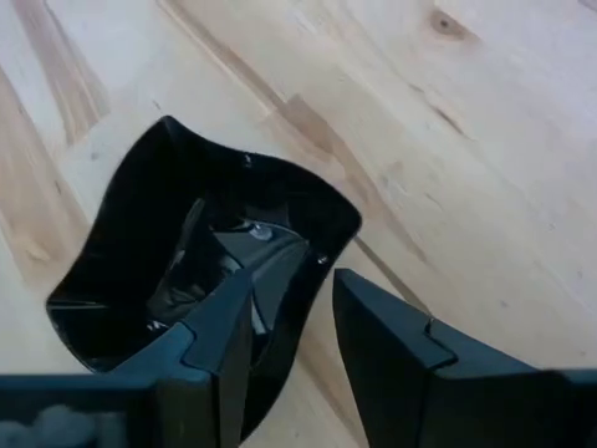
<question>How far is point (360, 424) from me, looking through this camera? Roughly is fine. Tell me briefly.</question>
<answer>Looks like 14 cm.</answer>
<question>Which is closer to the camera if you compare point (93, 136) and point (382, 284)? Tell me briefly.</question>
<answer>The nearer one is point (382, 284).</answer>
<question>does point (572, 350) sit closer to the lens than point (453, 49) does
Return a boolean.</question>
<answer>True</answer>
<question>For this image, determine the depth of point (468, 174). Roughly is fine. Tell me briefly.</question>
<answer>15 cm, roughly.</answer>
